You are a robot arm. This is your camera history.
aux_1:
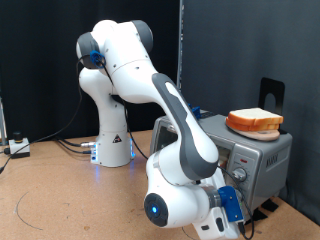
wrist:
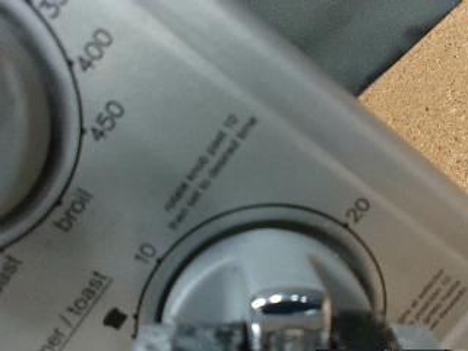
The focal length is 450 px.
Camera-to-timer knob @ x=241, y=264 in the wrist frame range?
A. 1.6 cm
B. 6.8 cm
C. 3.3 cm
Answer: B
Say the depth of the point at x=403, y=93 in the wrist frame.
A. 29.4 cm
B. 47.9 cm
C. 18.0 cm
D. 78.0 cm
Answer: A
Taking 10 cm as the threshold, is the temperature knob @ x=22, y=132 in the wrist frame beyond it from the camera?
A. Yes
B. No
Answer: B
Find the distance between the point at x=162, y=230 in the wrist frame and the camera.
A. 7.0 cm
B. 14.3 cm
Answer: A
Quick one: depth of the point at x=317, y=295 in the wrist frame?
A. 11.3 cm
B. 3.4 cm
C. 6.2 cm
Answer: C
